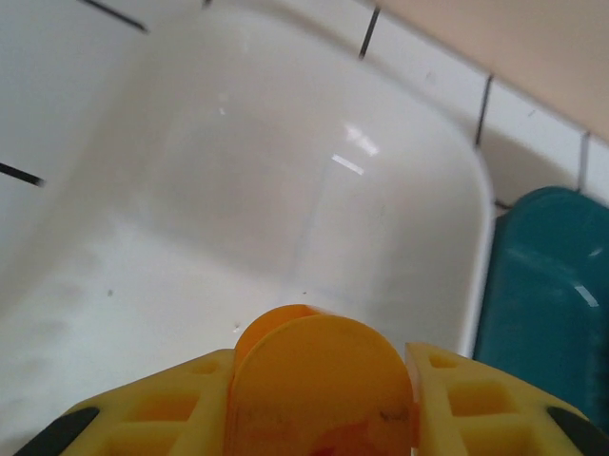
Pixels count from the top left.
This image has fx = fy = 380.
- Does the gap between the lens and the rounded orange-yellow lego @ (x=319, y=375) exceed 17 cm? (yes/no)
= No.
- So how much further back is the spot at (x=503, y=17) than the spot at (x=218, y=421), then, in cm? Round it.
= 18
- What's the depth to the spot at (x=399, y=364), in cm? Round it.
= 8
